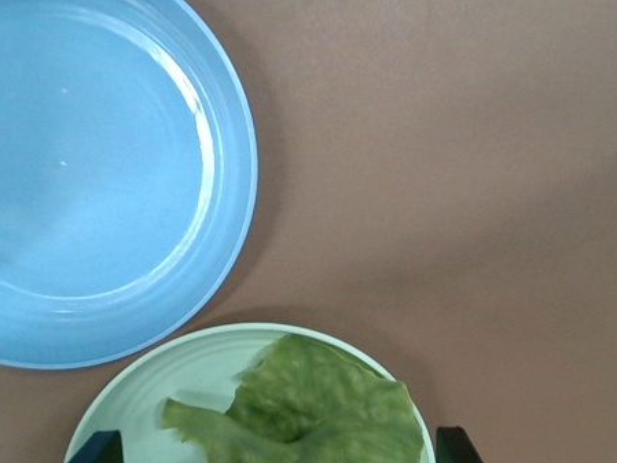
Query: Estimate how far from the lens the crinkled lettuce at (307,426) is. A rough figure will do.
Result: around 288 mm
Query: How far is the spot at (99,287) from where the picture was taken? A rough figure will do.
Result: around 275 mm
Query: How far does the camera sit from the spot at (513,155)? A rough figure will do.
Result: around 288 mm
Query: Please tell me the depth of the spot at (528,169) as seen from the camera. A rough figure will do.
Result: around 290 mm
Query: If I drew a straight line from the crinkled lettuce at (307,426) to the spot at (154,173), how long would it be? A rough figure will do.
Result: around 157 mm
Query: What's the camera depth reading for the spot at (84,89)? A rough figure will do.
Result: around 262 mm
Query: Distance of the spot at (154,173) from camera < 140 mm? True or false?
Result: false
